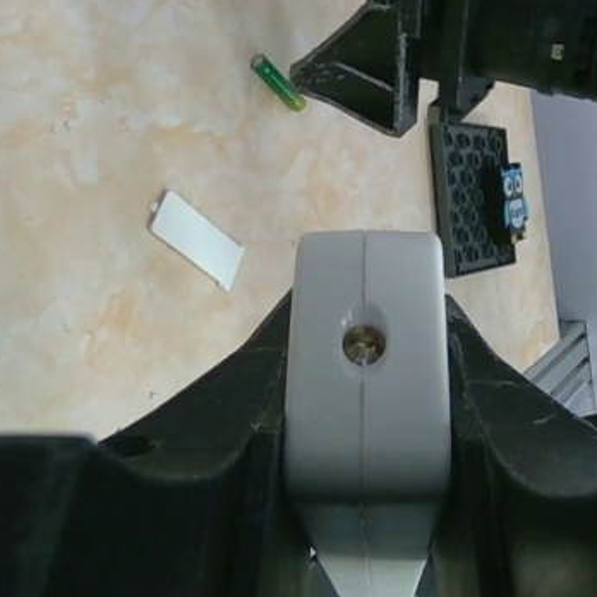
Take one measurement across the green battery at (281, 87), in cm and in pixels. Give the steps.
Real size ≈ 4.4 cm
Edges: (254, 57), (302, 109)
Size in pixels = sqrt((302 - 254)^2 + (109 - 57)^2) = 71 px
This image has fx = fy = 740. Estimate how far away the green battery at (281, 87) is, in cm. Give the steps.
Distance from the camera = focal length * real size / size in pixels = 740 * 4.4 / 71 = 45.9 cm
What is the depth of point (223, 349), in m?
0.395
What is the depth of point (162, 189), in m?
0.368
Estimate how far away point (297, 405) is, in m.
0.088
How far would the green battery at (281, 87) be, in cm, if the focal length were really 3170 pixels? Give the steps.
Distance from the camera = focal length * real size / size in pixels = 3170 * 4.4 / 71 = 196.5 cm
